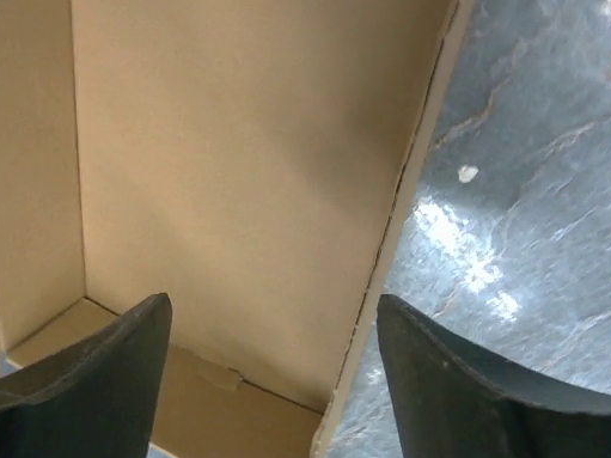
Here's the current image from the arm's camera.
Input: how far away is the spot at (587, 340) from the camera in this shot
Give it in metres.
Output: 0.191 metres.
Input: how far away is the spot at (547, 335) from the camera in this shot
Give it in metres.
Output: 0.197 metres.
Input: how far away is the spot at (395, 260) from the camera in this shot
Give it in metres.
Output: 0.208 metres.
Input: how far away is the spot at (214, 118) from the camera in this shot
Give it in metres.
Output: 0.213 metres.
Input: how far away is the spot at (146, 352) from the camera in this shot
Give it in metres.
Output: 0.121 metres.
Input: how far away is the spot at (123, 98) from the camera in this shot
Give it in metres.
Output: 0.228 metres.
